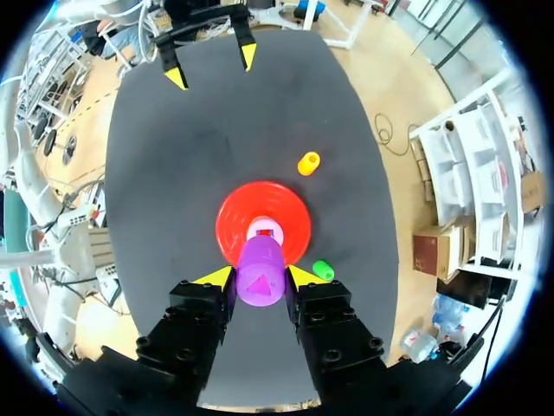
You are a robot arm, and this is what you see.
Prompt: How far are the point at (216, 251) and the point at (277, 210) from each other in mm? Just the number.
Response: 140

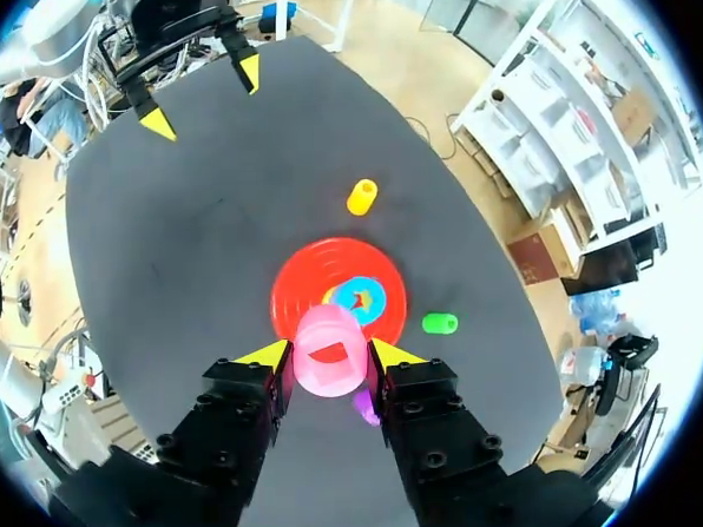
Prompt: How far are the point at (340, 234) and the point at (159, 315) from each other in mm? Just the number.
Response: 281

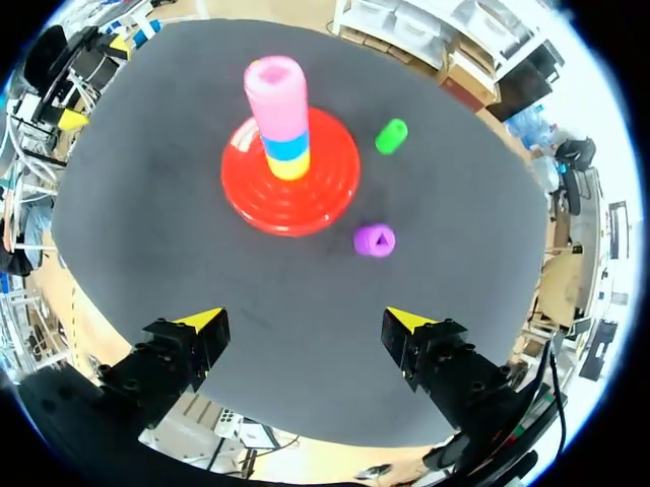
Prompt: How far are the point at (196, 206) and the point at (459, 340) from each other in mm? Just the number.
Response: 299

